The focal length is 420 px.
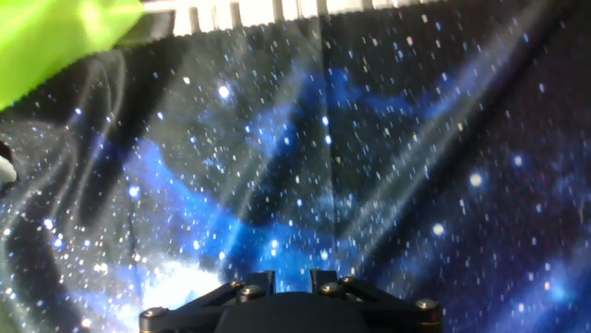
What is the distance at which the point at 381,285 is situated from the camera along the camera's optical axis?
0.400 meters

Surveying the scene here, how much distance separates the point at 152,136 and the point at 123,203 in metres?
0.073

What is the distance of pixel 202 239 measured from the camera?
16.25 inches

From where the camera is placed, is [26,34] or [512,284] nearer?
[26,34]

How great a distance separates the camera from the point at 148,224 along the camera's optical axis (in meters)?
0.419

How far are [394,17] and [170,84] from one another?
0.679 feet

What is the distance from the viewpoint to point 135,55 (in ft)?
1.232

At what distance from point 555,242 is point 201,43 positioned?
1.164ft

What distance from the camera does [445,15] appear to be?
0.350 meters

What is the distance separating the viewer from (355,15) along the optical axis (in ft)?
1.182

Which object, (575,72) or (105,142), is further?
(105,142)

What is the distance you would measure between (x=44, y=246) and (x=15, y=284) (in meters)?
0.043

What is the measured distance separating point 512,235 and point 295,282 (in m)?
0.201

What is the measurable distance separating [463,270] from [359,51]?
21.6 cm

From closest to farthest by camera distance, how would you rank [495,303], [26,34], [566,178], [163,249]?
[26,34] → [566,178] → [495,303] → [163,249]

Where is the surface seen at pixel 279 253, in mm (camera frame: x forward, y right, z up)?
(408, -14, -67)

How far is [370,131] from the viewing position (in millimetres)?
376

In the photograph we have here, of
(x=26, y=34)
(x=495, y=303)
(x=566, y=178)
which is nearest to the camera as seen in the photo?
(x=26, y=34)

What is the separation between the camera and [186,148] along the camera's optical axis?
1.313ft

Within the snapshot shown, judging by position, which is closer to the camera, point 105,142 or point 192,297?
point 105,142

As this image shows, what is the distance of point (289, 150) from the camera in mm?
387

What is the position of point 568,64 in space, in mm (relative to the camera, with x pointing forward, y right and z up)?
(345, 224, 100)

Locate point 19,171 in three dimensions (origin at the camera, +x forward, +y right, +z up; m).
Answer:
(0.427, -0.271, 0.015)
